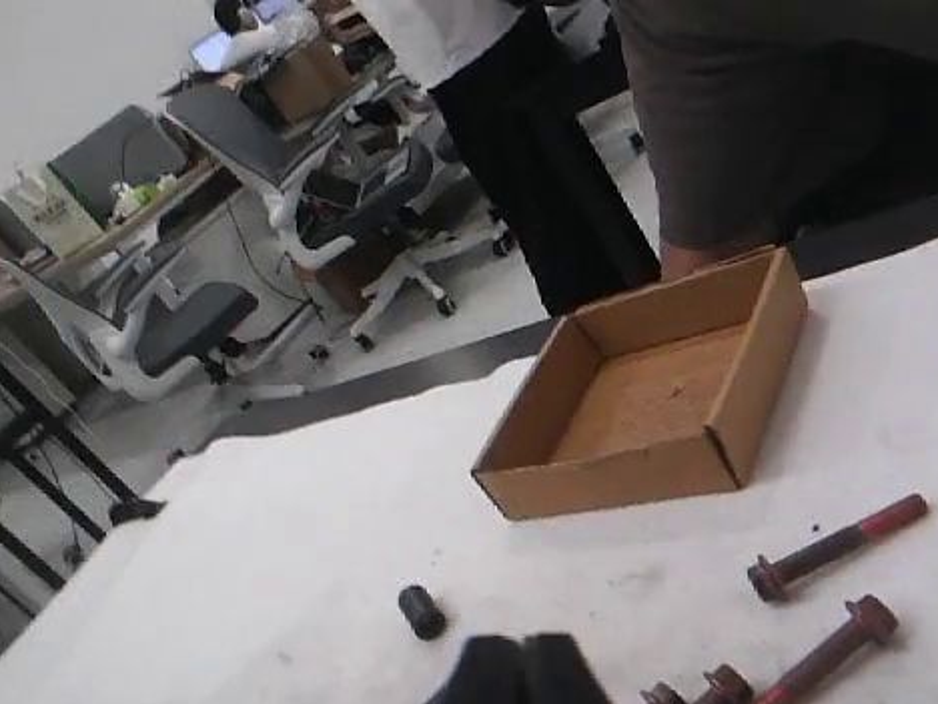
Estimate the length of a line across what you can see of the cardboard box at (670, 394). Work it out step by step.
Actual size ~ 17.2 cm
Edge pixels: (481, 453), (789, 358)
Size in the image = sqrt((789 - 481)**2 + (453 - 358)**2) = 322 px
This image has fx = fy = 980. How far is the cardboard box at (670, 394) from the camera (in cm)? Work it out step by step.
Depth = focal length * actual size / size in the image = 980 * 17.2 / 322 = 52.3 cm
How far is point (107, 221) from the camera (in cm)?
353.9
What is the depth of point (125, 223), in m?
3.30
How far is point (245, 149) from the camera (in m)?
2.71
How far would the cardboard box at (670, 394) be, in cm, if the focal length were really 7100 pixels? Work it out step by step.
Depth = focal length * actual size / size in the image = 7100 * 17.2 / 322 = 379.3 cm
